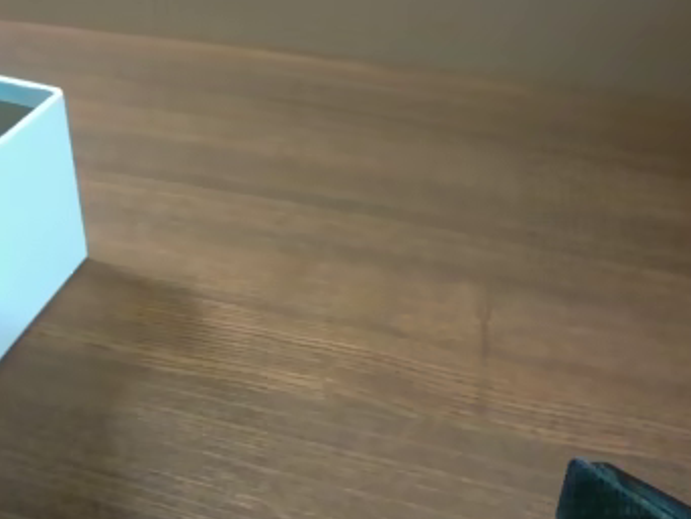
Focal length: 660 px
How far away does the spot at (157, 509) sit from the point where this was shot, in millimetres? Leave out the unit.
251

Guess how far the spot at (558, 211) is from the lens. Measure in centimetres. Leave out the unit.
45.0

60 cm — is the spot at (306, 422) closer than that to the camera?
yes

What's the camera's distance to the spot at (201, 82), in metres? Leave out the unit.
0.531

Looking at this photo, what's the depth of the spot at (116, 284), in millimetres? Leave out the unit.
340

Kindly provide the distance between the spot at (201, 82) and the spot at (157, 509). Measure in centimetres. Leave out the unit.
37.5

